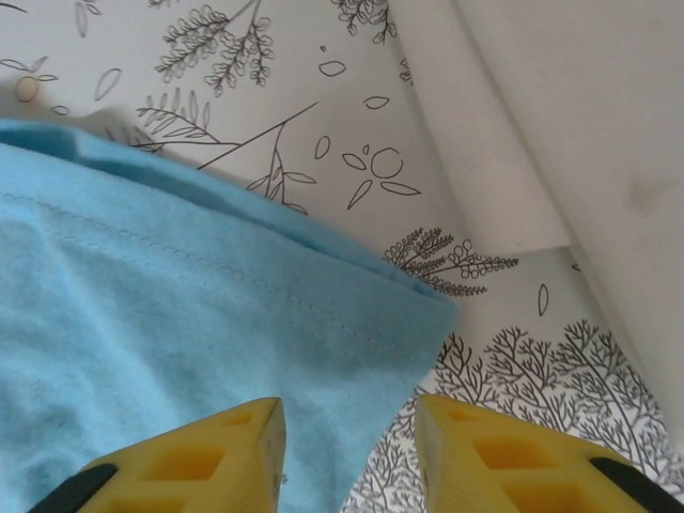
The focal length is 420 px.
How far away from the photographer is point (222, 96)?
116 millimetres

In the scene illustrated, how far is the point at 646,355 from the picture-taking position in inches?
3.29

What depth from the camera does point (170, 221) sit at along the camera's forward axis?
4.51 inches

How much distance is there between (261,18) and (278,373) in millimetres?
96

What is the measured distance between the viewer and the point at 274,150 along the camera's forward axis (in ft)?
0.372

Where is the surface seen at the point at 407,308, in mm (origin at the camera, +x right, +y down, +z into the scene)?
(16, 13, 105)

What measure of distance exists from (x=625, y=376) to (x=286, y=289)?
8.5cm

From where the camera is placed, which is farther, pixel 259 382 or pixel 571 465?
pixel 259 382

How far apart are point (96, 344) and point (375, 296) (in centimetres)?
8.4

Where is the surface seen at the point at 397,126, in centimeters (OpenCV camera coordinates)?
(1.3, -3.3, 10.6)

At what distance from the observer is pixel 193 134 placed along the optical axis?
4.65 inches

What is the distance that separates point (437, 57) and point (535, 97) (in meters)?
0.023

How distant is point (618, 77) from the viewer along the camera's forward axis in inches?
3.21

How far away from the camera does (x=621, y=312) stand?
0.084m

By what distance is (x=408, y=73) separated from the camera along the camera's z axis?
0.105 metres

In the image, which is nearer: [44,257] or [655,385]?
[655,385]

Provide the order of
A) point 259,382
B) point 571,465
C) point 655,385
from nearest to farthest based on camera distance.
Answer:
point 571,465
point 655,385
point 259,382
